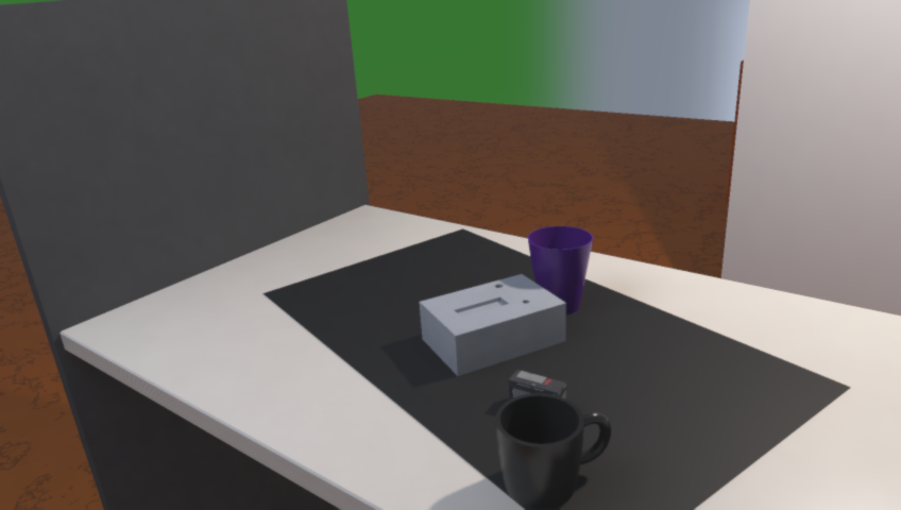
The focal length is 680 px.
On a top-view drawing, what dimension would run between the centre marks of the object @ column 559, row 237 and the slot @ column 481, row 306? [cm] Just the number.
13.7
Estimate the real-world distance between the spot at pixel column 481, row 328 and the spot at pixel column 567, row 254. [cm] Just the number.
15.4
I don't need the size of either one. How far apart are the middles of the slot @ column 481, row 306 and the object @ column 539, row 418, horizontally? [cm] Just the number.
24.4
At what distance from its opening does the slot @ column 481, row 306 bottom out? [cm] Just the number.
0.5
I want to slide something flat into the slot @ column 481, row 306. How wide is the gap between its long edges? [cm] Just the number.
2.1
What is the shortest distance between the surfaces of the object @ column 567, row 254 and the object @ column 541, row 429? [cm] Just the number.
26.1
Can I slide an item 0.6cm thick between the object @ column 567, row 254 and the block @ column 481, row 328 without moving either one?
Yes
